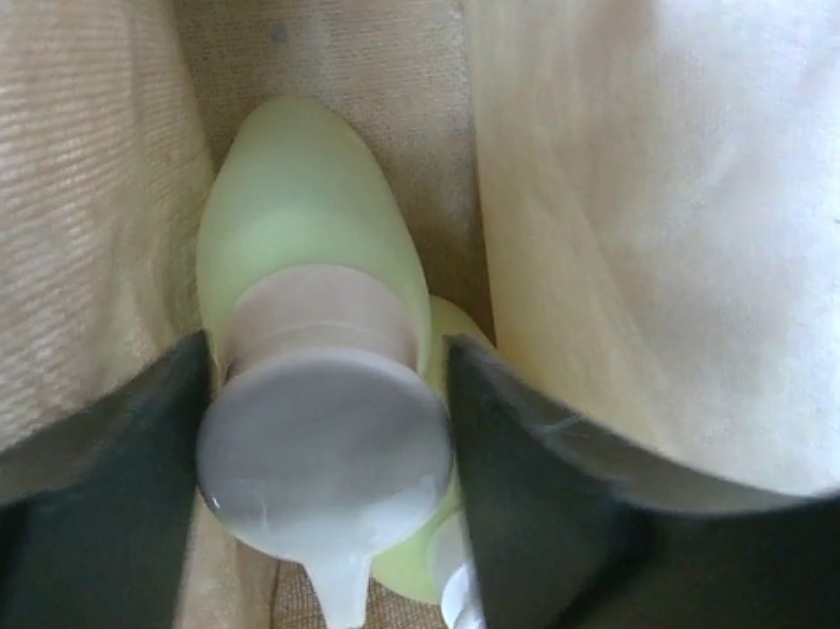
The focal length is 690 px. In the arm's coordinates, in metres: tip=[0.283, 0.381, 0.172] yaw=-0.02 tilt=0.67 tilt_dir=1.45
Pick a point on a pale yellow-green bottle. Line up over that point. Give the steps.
Pale yellow-green bottle: at (325, 454)
Going straight down, the gripper lands at: (326, 356)
Offset right in the picture ≈ -0.003 m
Offset up in the picture ≈ -0.007 m
Picture right, in the arm's axes = (cos(yaw), sin(yaw)) = (cos(-0.02), sin(-0.02)) = (1.000, -0.020)
Picture up, in the arm's axes = (-sin(yaw), cos(yaw)) = (0.020, 1.000)
Move = offset right × picture right + offset up × picture up = -0.003 × (1.000, -0.020) + (-0.007) × (0.020, 1.000) = (-0.003, -0.007) m
Goal = tip + move = (0.283, 0.381) + (-0.003, -0.007) = (0.280, 0.374) m
Distance to move = √((-0.003)² + (-0.007)²) = 0.008 m
Lined up already (within 0.02 m)? 0.008 < 0.02, so yes
